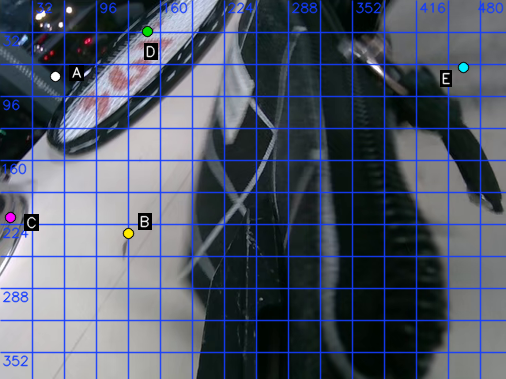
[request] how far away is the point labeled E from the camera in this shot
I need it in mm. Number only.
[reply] 159
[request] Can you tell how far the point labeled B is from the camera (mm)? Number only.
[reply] 231
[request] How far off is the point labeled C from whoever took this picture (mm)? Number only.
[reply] 322
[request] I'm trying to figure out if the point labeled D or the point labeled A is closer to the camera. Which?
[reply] point labeled D
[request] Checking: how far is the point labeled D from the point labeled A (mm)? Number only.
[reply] 281
